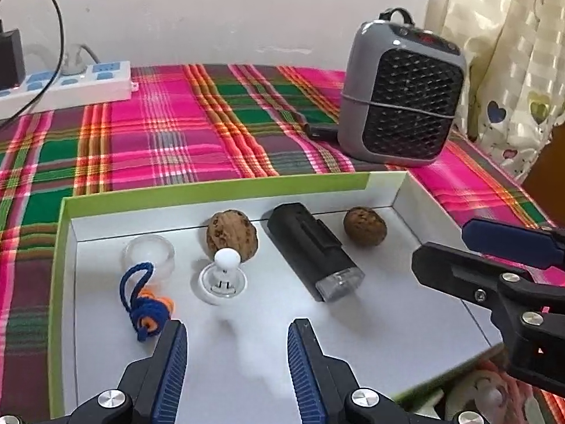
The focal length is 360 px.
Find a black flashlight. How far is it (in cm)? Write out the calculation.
Location: (312, 250)
Edges: (278, 205), (346, 295)
Apparent size = sqrt((346 - 278)^2 + (295 - 205)^2) = 113 px
True size ≈ 6.8 cm
Distance = focal length * true size / apparent size = 360 * 6.8 / 113 = 21.7 cm
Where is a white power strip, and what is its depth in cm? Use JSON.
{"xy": [96, 85], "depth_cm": 34.2}
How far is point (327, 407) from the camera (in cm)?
7.5
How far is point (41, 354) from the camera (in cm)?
15.4
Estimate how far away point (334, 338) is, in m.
0.181
